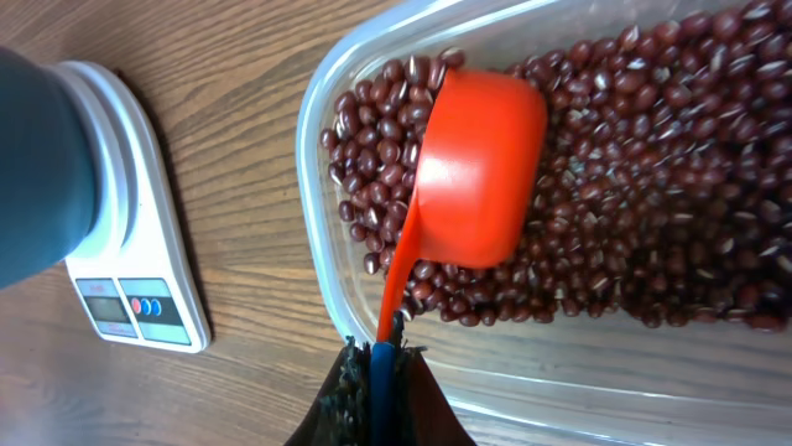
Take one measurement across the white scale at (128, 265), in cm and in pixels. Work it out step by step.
Physical size: about 21.6 cm
Edges: (72, 61), (151, 346)
Size in the image = sqrt((151 - 72)^2 + (346 - 61)^2) = 296 px
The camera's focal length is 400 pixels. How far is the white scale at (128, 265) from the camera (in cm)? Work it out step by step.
Depth = focal length * physical size / size in the image = 400 * 21.6 / 296 = 29.2 cm
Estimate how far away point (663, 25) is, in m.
0.111
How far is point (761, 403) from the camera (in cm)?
14.3
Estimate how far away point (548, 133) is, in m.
0.136
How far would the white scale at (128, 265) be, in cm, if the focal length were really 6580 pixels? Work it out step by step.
Depth = focal length * physical size / size in the image = 6580 * 21.6 / 296 = 480.2 cm
